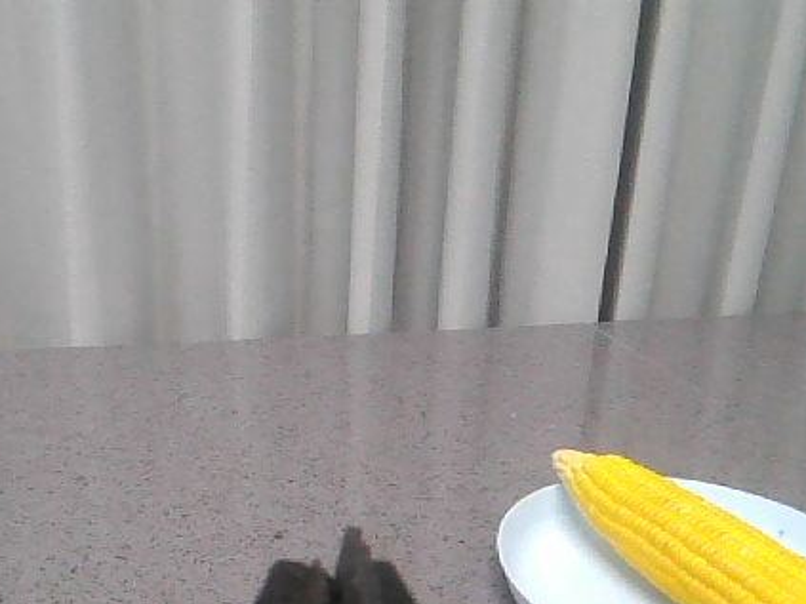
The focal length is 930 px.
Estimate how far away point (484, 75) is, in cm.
77.5
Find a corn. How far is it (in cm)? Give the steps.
Pixel: (707, 564)
Opposite edges: (673, 602), (734, 515)
Apparent span = √((734 - 673)² + (602 - 515)²) = 106 px
Real span ≈ 5.0 cm
Distance = focal length × real span / apparent span = 930 × 5.0 / 106 = 43.9 cm
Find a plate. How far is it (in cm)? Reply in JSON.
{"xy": [574, 593], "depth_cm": 45.0}
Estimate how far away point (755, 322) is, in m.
0.89
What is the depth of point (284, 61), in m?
0.74
